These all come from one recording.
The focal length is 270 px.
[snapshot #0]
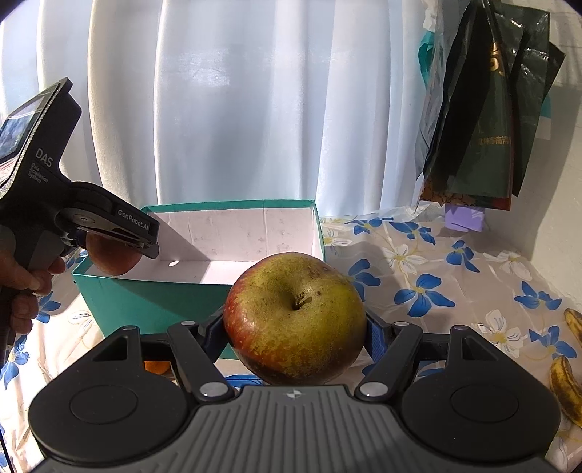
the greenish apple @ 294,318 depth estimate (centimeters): 9.9
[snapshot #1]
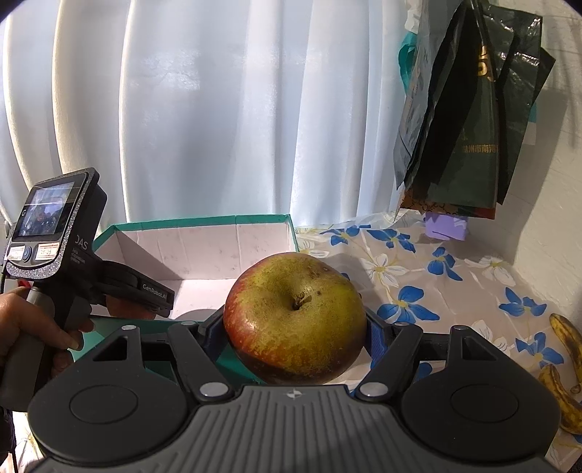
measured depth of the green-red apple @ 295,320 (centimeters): 9.8
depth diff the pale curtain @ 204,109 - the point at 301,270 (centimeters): 30.7
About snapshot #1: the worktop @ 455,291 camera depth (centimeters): 38.6
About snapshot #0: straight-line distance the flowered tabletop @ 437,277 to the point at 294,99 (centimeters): 41.2
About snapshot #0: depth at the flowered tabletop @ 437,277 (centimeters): 39.8
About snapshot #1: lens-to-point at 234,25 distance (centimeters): 35.3
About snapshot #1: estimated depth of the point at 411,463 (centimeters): 3.3
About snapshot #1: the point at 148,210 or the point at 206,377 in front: point at 206,377
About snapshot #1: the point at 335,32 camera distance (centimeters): 38.6
